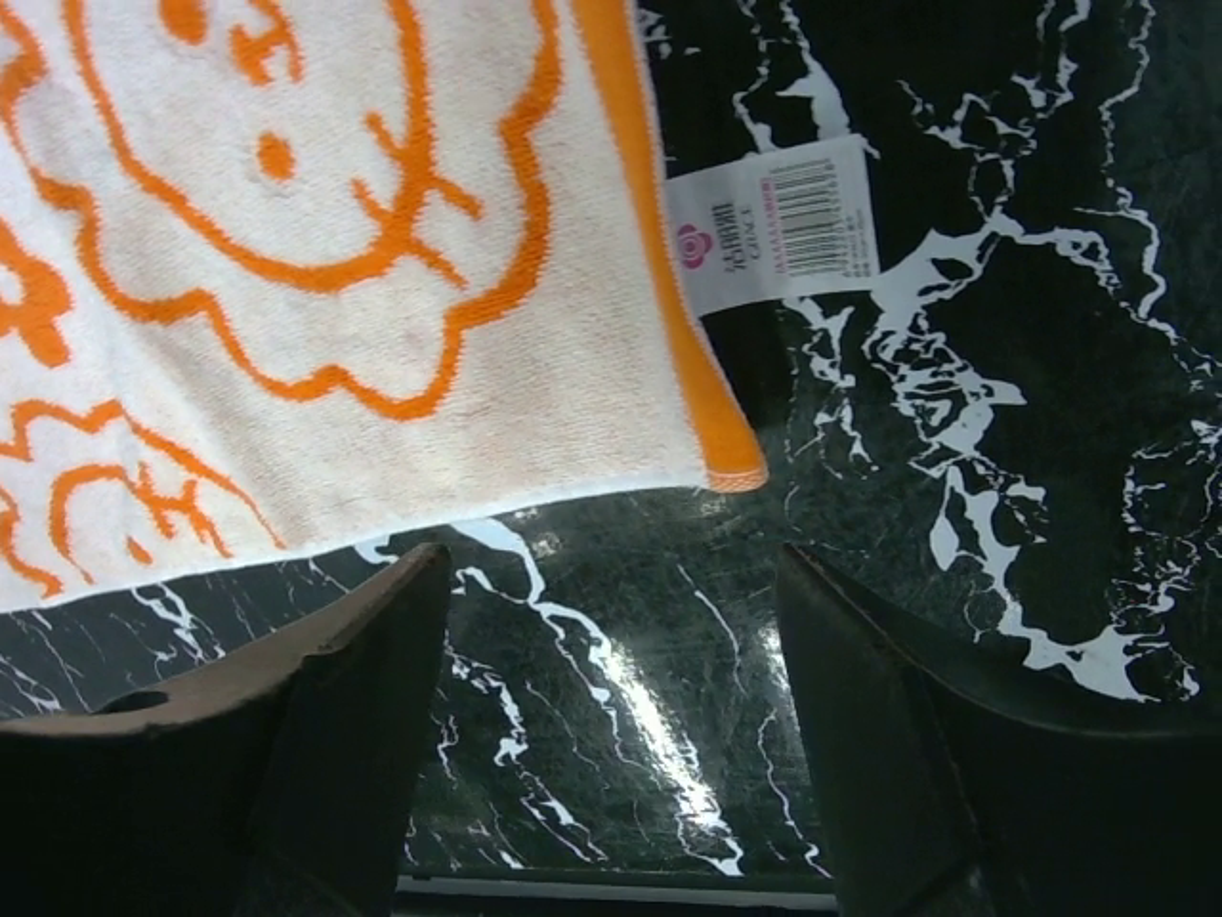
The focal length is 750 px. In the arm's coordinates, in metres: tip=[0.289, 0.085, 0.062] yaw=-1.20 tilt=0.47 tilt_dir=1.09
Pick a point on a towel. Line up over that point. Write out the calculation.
Towel: at (340, 291)
Going straight down, the gripper lands at: (665, 461)
Error right in the picture ~ -0.090 m
Error up in the picture ~ 0.034 m
Picture right, in the arm's axes = (cos(yaw), sin(yaw)) = (cos(-1.20), sin(-1.20)) = (0.362, -0.932)
Picture up, in the arm's axes = (-sin(yaw), cos(yaw)) = (0.932, 0.362)
Move = error right * picture right + error up * picture up = -0.090 * (0.362, -0.932) + 0.034 * (0.932, 0.362) = (-0.001, 0.096) m
Target = tip + move = (0.289, 0.085) + (-0.001, 0.096) = (0.288, 0.181) m
Length of the move = sqrt((-0.001)**2 + 0.096**2) = 0.096 m
Already lined up (within 0.02 m)? 0.096 >= 0.02, so no
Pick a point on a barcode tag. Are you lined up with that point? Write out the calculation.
Barcode tag: at (774, 224)
Going straight down, the gripper lands at: (665, 461)
Error right in the picture ~ 0.020 m
Error up in the picture ~ 0.057 m
Picture right, in the arm's axes = (cos(yaw), sin(yaw)) = (cos(-1.20), sin(-1.20)) = (0.362, -0.932)
Picture up, in the arm's axes = (-sin(yaw), cos(yaw)) = (0.932, 0.362)
Move = error right * picture right + error up * picture up = 0.020 * (0.362, -0.932) + 0.057 * (0.932, 0.362) = (0.060, 0.002) m
Target = tip + move = (0.289, 0.085) + (0.060, 0.002) = (0.349, 0.087) m
Length of the move = sqrt(0.060**2 + 0.002**2) = 0.060 m
Lined up (within 0.02 m)? 0.060 >= 0.02, so no
